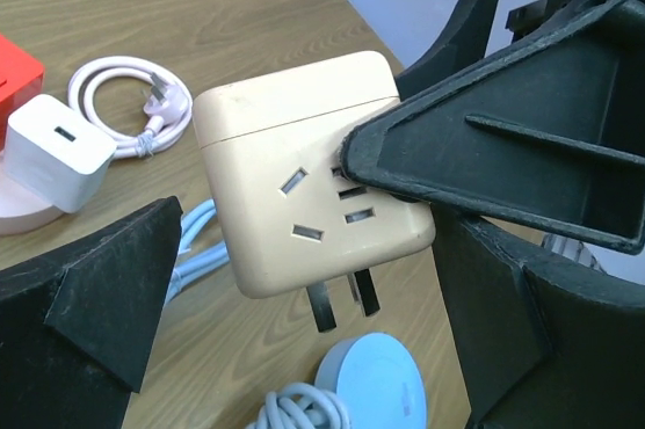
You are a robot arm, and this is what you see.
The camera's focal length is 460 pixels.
How far is the beige square plug from me, looking through this camera?
That's 12.0 cm.

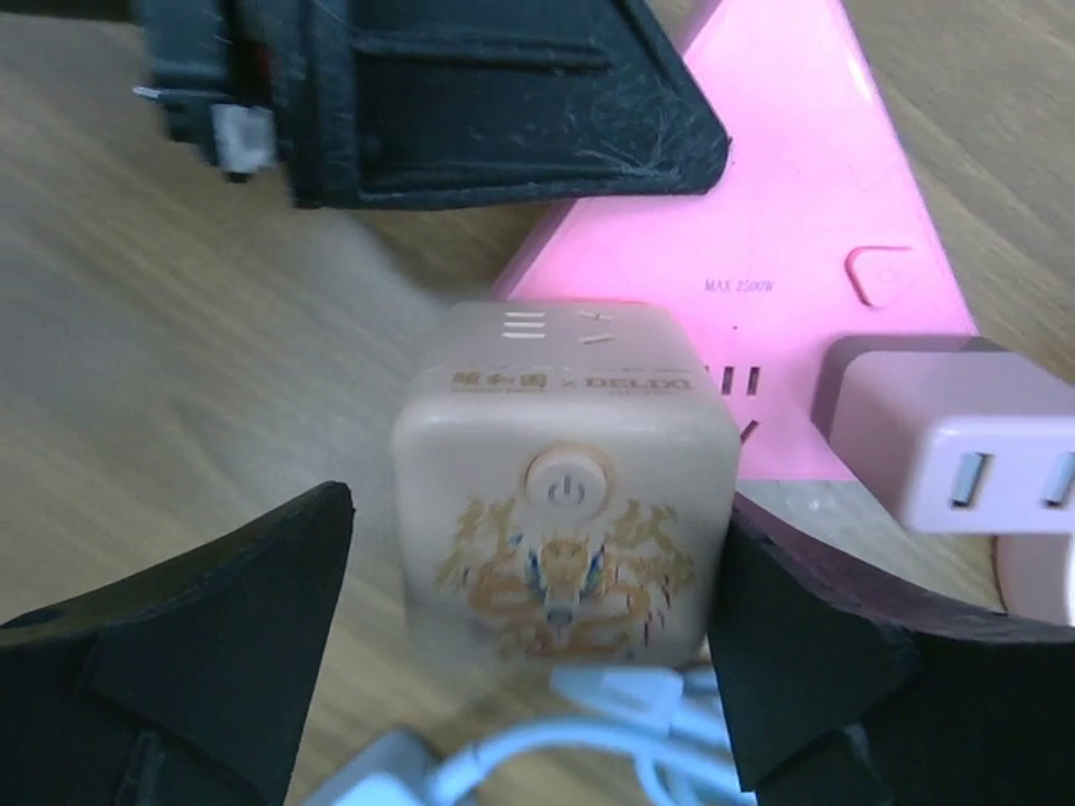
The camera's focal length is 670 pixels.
How far is the beige cube adapter near (565, 440) from me, looking through this camera?
That's 10.0 cm.

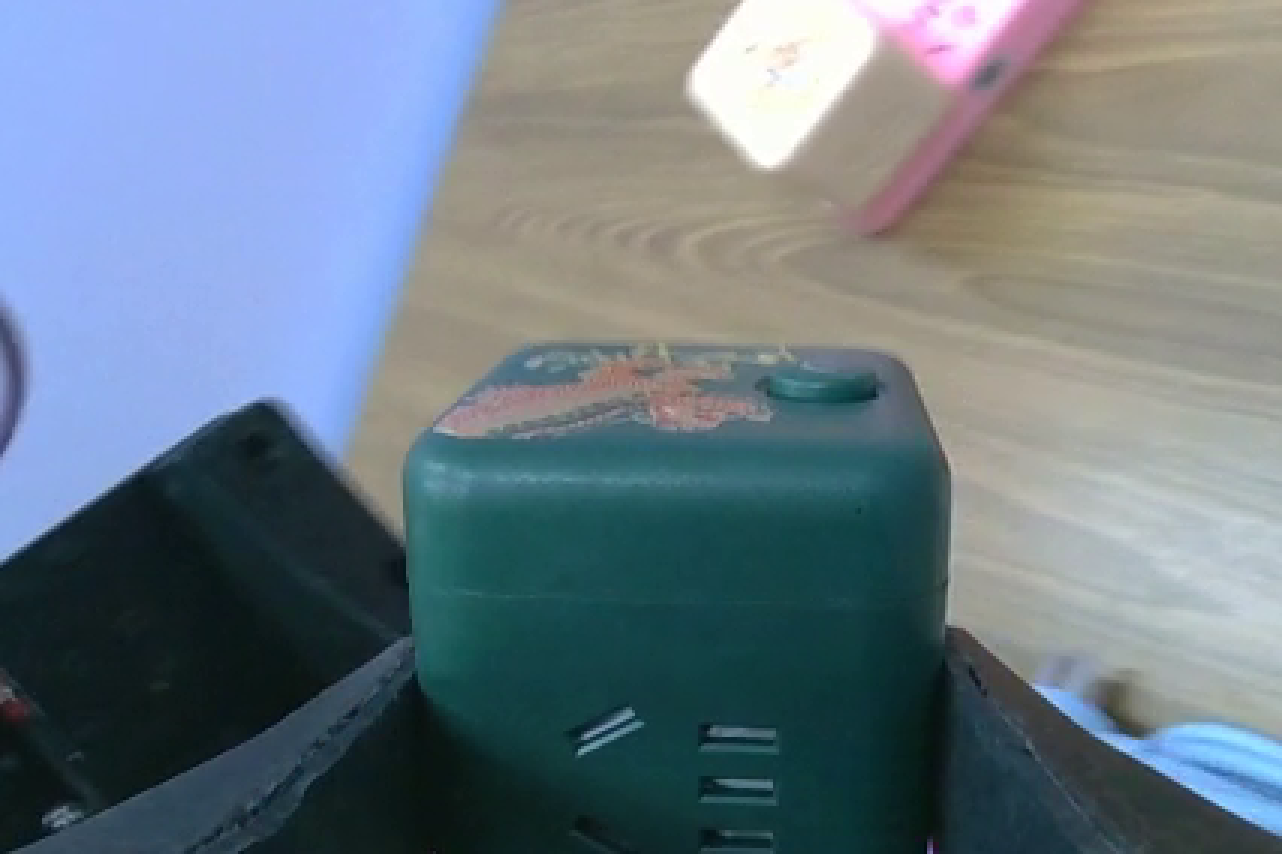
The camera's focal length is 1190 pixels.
How far is the dark green cube plug from me, looking through this camera?
That's 11.7 cm.

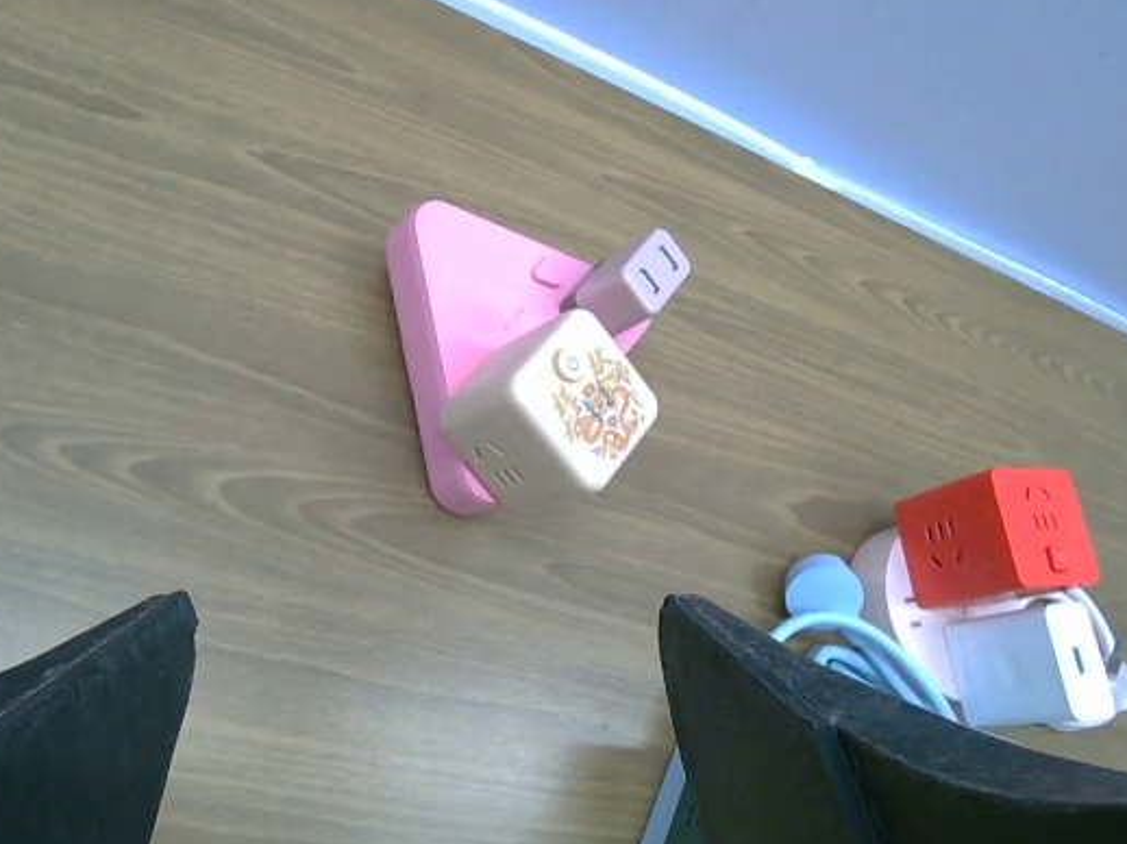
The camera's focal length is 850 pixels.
How far is the white plug near (553, 412) from me, looking through this camera?
That's 31.1 cm.

